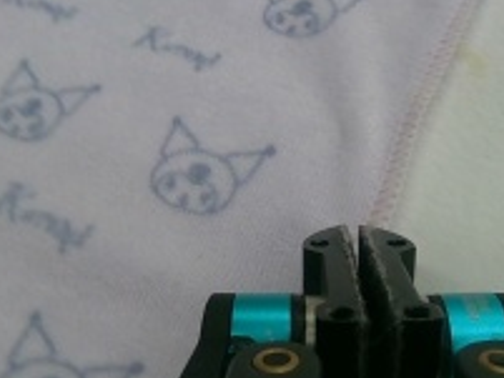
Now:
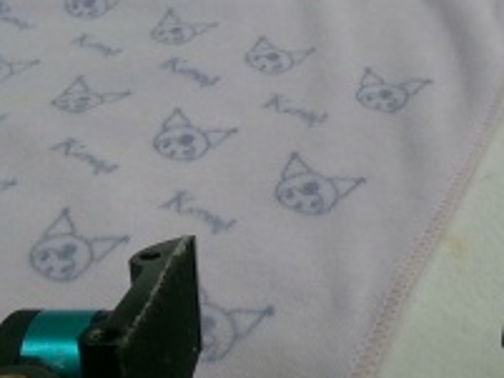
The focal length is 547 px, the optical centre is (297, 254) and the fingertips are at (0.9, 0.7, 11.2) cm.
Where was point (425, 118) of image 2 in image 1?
out of view
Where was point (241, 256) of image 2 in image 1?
[232, 93]
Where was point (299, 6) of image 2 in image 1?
out of view
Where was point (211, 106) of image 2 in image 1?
out of view
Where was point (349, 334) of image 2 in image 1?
[364, 167]
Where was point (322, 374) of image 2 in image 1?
[338, 215]
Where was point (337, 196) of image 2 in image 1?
[335, 12]
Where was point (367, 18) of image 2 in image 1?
out of view
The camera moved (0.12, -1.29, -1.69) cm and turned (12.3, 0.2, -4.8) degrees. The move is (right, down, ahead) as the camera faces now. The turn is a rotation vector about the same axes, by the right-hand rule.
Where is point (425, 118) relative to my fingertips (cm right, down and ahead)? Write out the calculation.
Same point in image 1: out of view, so can't triangulate
Depth ≈ 20.6 cm
Right of the camera = (x − centre x) × depth / focal length = (425 − 297) × 20.6 / 547 = 4.8 cm
Down from the camera = (y − centre y) × depth / focal length = (118 − 254) × 20.6 / 547 = -5.1 cm
Offset = (right, down, depth) − fingertips = (4.8, -5.1, 20.6) − (0.9, 0.7, 11.2) = (3.9, -5.8, 9.4) cm
If I closed now, would that point be between the fingertips? no
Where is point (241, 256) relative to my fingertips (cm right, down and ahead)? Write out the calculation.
Same point in image 1: (232, 93)
Lens distortion: small
Corrected for the turn = (232, 93) rotated by (-12.3, -0.2, 4.8) degrees = (241, 210)
Shift in y = 210 − 256 = -46 px
Pixels from centre = 210 − 254 = -44 px
Depth = (focal length × move down − pixels from centre × move ahead) / shift = (547 × (-1.29) − (-44) × (-1.69)) / (-46) = (-705.63 − 74.36) / (-46) = -779.99 / (-46) = 17.0 cm
Right of the camera = (x − centre x) × depth / focal length = (241 − 297) × 17.0 / 547 = -1.7 cm
Down from the camera = (y − centre y) × depth / focal length = (256 − 254) × 17.0 / 547 = 0.1 cm
Offset = (right, down, depth) − fingertips = (-1.7, 0.1, 17.0) − (0.9, 0.7, 11.2) = (-2.6, -0.6, 5.8) cm
If I closed now, would that point be between the fingertips? no
